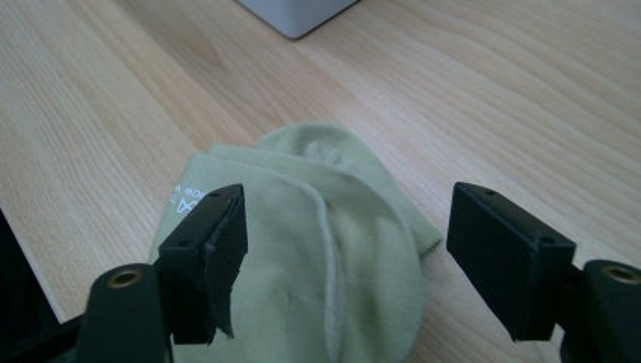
Q: How far does point (x=291, y=74) lie from the point of view of this shot? (Unit: cm)
A: around 17.5 centimetres
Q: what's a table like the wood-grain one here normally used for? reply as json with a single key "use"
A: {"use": "putting things on and working at"}
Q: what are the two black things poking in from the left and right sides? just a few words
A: gripper fingers
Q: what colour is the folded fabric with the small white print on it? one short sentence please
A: the folded fabric is pale green.
Q: Quick one: the pale green folded sock seen at (x=325, y=256) nearer the lens than point (x=17, y=124)?
A: yes
Q: Give me the range from the camera to point (x=275, y=85). (Unit: cm)
A: around 17.2 centimetres
